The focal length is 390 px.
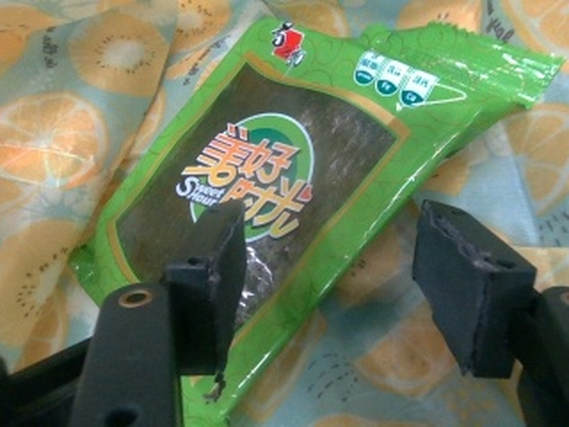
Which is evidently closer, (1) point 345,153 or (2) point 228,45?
(1) point 345,153

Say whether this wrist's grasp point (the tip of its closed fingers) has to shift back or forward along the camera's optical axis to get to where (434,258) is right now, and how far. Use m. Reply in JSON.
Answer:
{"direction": "back", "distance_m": 0.028}

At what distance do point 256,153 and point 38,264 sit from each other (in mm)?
92

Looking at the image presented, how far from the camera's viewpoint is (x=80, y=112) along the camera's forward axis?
0.165 metres

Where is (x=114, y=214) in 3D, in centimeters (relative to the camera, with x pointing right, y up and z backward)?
(-7.0, 0.0, -16.1)

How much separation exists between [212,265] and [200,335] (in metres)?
0.014

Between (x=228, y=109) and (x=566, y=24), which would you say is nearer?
(x=566, y=24)

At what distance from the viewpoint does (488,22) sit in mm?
111

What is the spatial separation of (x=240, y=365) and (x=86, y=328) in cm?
8.9

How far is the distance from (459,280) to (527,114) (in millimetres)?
53

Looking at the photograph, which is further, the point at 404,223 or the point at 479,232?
the point at 404,223

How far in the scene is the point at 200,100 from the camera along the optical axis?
163mm

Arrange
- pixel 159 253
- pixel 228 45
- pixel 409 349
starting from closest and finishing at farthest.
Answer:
pixel 409 349 → pixel 159 253 → pixel 228 45

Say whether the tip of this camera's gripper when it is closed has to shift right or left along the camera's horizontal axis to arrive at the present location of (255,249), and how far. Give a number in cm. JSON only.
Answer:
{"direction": "left", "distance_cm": 2.0}

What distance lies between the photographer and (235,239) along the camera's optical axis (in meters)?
0.088

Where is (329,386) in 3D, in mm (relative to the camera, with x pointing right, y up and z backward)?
(13, -49, -108)

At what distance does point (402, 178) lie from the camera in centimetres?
10.7

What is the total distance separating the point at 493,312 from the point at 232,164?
0.325 feet

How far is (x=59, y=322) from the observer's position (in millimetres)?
165

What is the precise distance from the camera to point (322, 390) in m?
0.108

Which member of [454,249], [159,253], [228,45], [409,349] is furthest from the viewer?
[228,45]

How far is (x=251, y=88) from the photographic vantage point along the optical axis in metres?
0.150

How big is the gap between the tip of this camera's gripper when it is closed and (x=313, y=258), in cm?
0.7

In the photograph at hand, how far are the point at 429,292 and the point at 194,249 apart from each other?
0.053m

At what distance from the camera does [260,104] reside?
0.475ft

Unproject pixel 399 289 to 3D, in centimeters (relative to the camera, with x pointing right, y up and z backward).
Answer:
(3.5, -2.3, -11.7)

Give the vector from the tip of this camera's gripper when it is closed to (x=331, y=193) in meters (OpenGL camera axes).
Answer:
(0.003, 0.013, -0.005)
